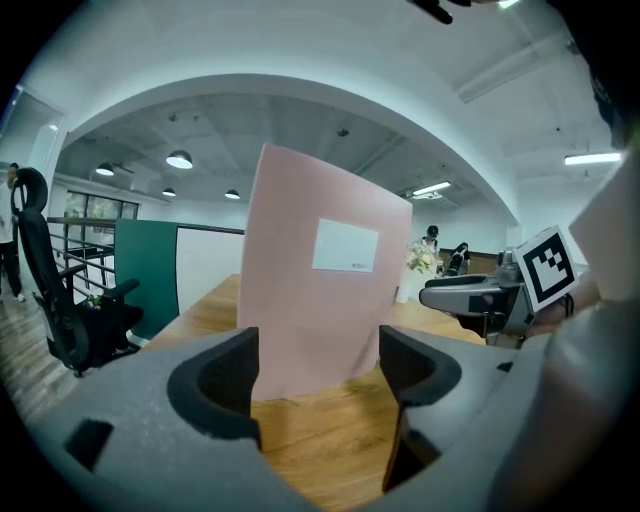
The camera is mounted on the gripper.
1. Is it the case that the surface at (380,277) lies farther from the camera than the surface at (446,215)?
No
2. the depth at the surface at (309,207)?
5.7 inches
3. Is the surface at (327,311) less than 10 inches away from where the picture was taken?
Yes
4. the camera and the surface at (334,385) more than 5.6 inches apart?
Yes
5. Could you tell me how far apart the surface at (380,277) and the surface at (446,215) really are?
225.4 inches
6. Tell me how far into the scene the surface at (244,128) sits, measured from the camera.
108.2 inches
